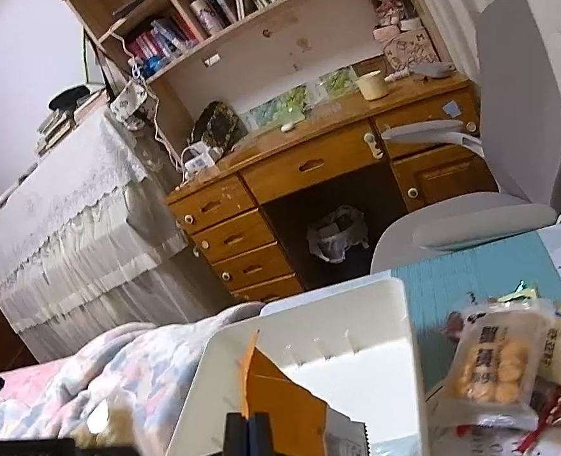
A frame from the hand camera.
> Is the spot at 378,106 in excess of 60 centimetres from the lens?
Yep.
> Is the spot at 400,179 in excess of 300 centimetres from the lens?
Nope.
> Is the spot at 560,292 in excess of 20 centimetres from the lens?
Yep.
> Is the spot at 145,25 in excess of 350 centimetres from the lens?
Nope.
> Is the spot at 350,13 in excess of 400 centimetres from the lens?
Nope.
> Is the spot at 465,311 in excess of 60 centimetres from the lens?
Nope.
